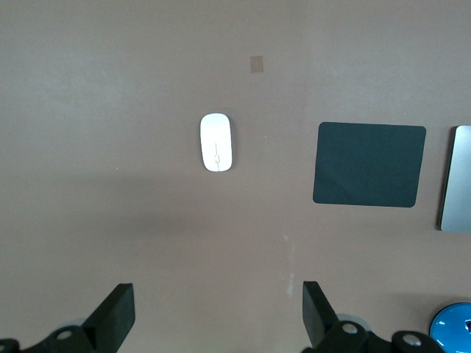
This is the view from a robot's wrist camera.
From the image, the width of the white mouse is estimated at 5.9 cm.
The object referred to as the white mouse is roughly 11.1 cm long.
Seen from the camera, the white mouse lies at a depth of 55.8 cm.
